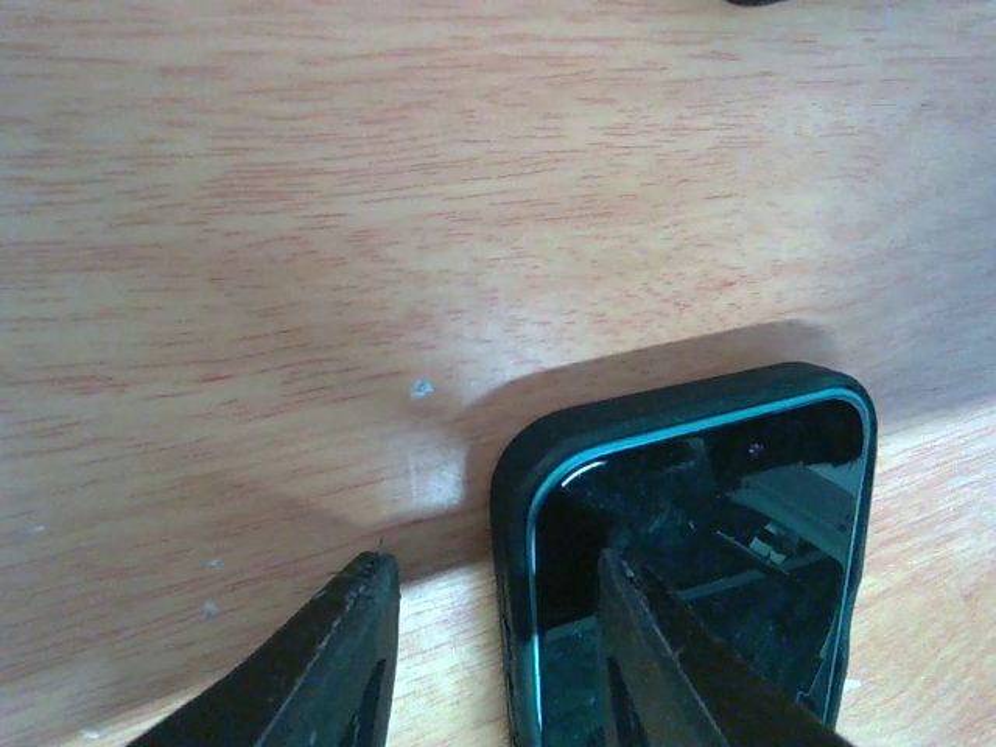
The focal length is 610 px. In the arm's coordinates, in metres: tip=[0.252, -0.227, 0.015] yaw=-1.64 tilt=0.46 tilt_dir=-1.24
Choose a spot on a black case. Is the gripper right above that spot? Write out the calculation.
Black case: at (654, 406)
Where the gripper would land: (497, 584)
Gap right in the picture ≈ 0.029 m
Gap up in the picture ≈ 0.025 m
Picture right, in the arm's axes = (cos(yaw), sin(yaw)) = (cos(-1.64), sin(-1.64)) = (-0.069, -0.998)
Picture up, in the arm's axes = (-sin(yaw), cos(yaw)) = (0.998, -0.069)
Move = gap right × picture right + gap up × picture up = 0.029 × (-0.069, -0.998) + 0.025 × (0.998, -0.069) = (0.023, -0.031) m
Goal = tip + move = (0.252, -0.227) + (0.023, -0.031) = (0.275, -0.258) m
Length of the move = √(0.023² + (-0.031)²) = 0.039 m
Lined up (within 0.02 m)? 0.039 ≥ 0.02, so no
